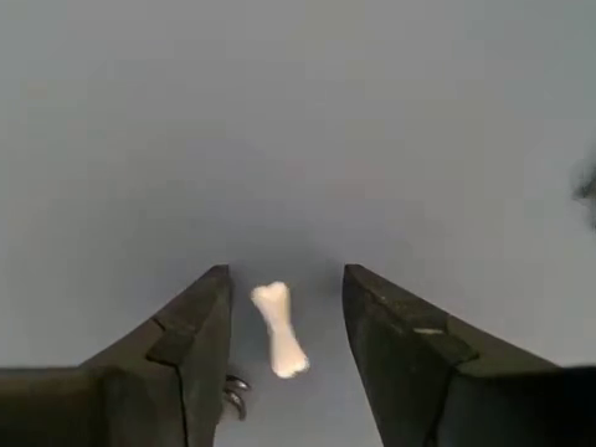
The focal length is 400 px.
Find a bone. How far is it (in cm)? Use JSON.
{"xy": [281, 328], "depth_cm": 10.8}
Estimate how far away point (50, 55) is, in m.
0.10
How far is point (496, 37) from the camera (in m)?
0.11
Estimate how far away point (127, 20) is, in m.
0.10
